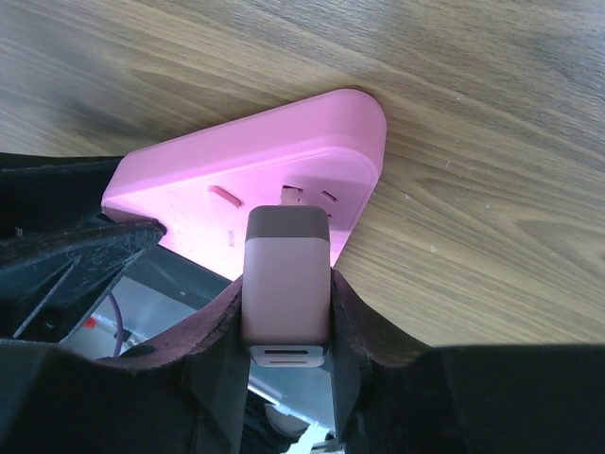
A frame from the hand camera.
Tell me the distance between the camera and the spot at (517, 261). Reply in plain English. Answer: Around 17 cm.
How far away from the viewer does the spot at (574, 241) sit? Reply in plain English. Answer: That's 15 cm.
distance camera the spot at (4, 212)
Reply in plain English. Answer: The spot at (4, 212) sits about 19 cm away.
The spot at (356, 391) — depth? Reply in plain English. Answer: It's roughly 6 cm from the lens.
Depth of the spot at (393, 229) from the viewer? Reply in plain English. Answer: 19 cm from the camera.
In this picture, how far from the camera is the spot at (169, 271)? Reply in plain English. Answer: Somewhere near 38 cm.
